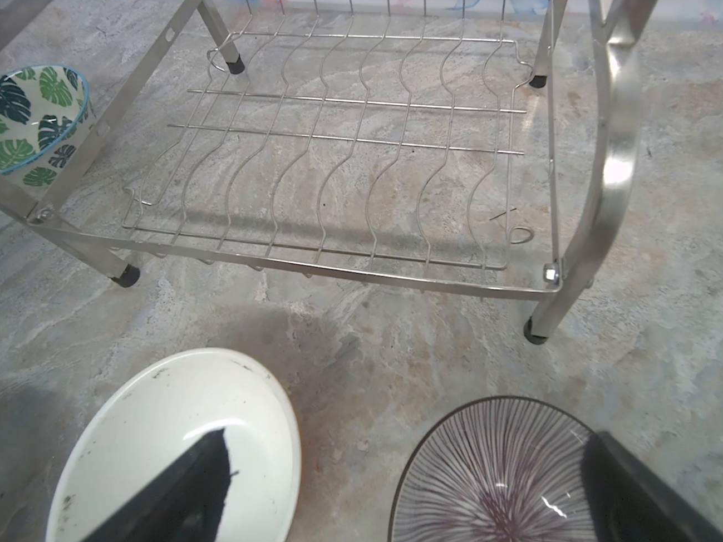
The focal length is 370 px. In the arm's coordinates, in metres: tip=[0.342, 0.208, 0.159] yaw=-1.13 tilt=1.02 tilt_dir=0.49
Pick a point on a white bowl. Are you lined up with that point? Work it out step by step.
White bowl: pixel (203, 390)
Going straight down, the gripper lands at: (418, 466)
Error right in the image ≈ -0.126 m
Error up in the image ≈ 0.038 m
Image right, in the arm's axes = (cos(yaw), sin(yaw)) = (cos(-1.13), sin(-1.13)) = (0.427, -0.904)
Image up, in the arm's axes = (-sin(yaw), cos(yaw)) = (0.904, 0.427)
Move = error right × image right + error up × image up = -0.126 × (0.427, -0.904) + 0.038 × (0.904, 0.427) = (-0.019, 0.130) m
Goal = tip + move = (0.342, 0.208) + (-0.019, 0.130) = (0.323, 0.338) m
Length of the move = √((-0.019)² + 0.130²) = 0.131 m
Lined up (within 0.02 m)? 0.131 ≥ 0.02, so no
